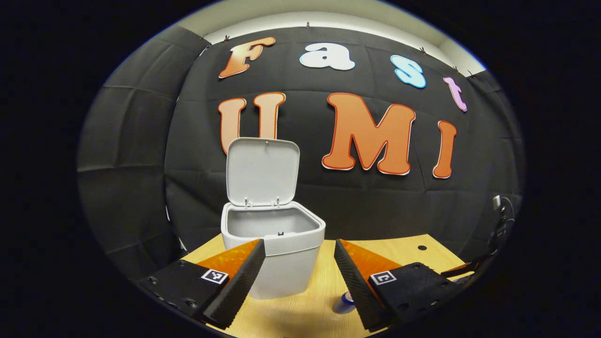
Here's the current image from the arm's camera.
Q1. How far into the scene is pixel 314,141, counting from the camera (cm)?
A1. 54 centimetres

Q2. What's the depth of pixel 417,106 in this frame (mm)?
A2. 465 millimetres

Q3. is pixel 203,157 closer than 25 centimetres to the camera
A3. no

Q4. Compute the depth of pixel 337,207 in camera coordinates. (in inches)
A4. 23 inches

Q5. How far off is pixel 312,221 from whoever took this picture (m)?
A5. 0.34 metres

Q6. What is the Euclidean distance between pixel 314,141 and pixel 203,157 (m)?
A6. 0.52 metres

